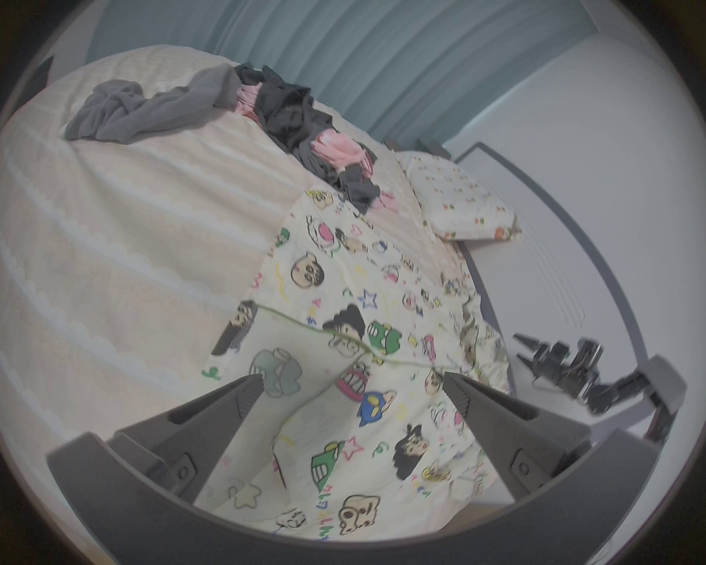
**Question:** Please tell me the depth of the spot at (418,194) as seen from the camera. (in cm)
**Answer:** Around 67.3 cm.

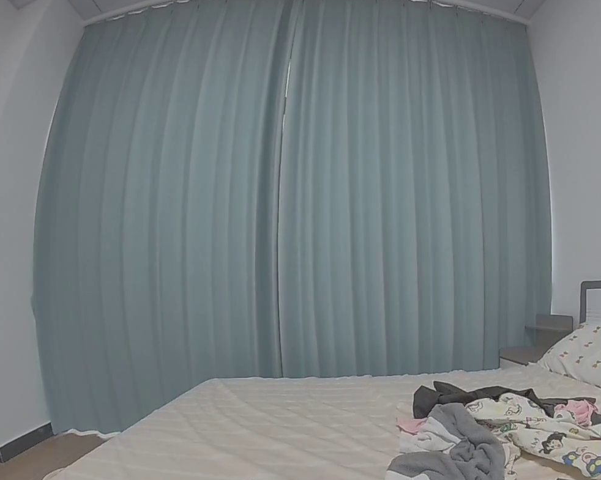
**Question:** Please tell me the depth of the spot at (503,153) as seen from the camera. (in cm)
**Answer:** Around 173.8 cm.

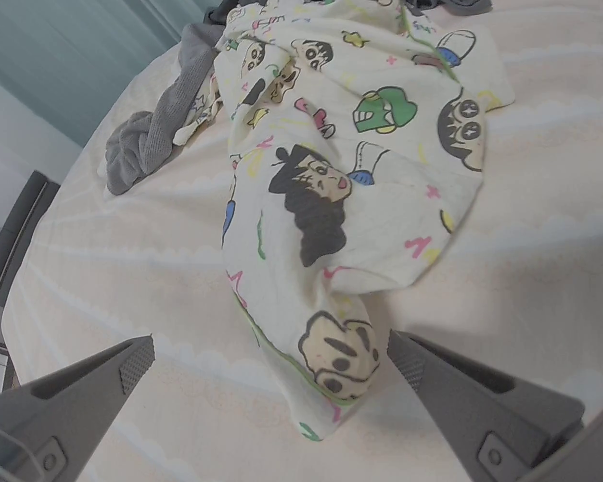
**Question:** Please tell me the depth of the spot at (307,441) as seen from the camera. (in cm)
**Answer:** Around 10.6 cm.

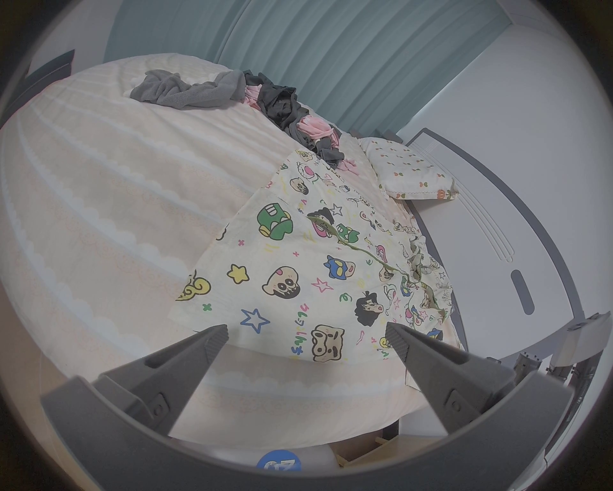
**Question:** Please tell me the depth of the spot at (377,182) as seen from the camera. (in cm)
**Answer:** Around 67.0 cm.

